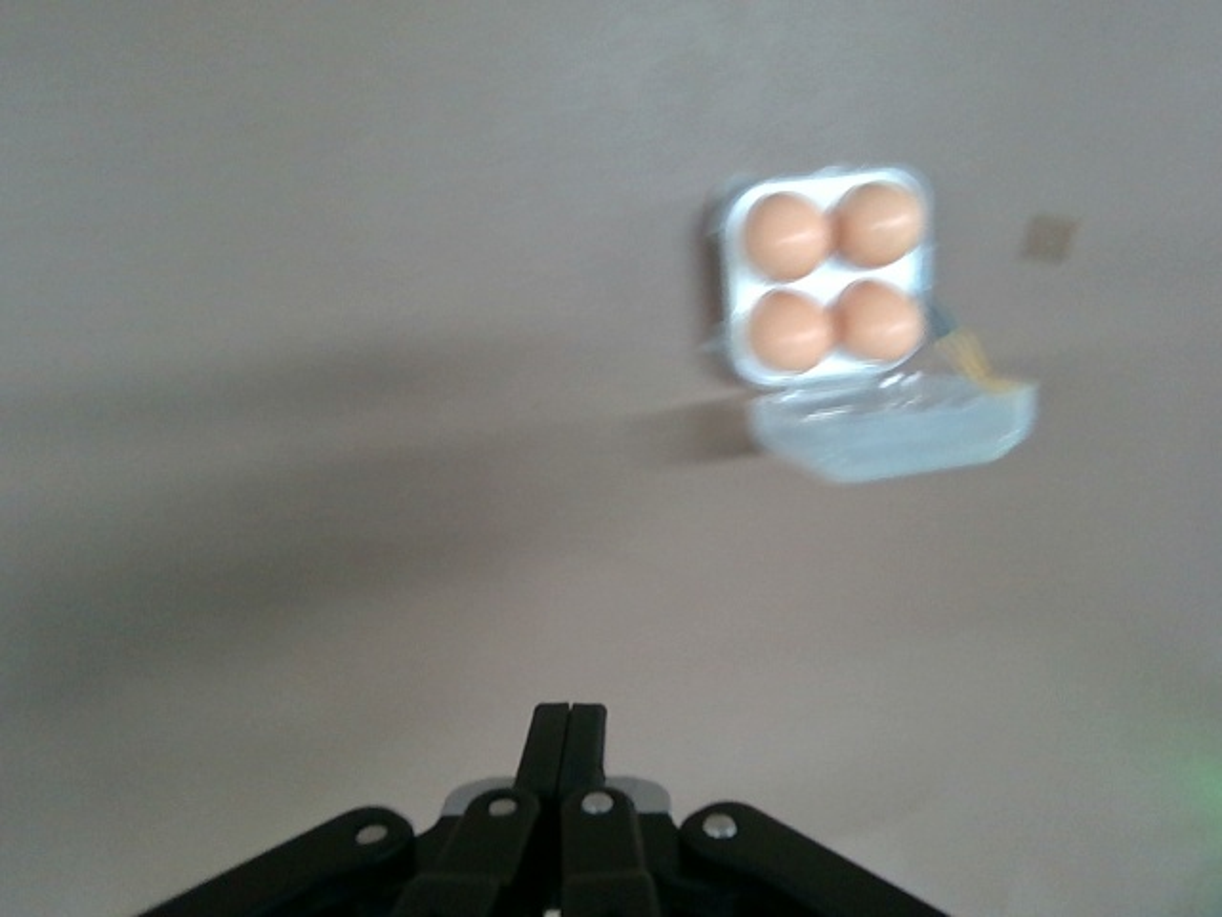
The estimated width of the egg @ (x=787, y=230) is 4 centimetres.
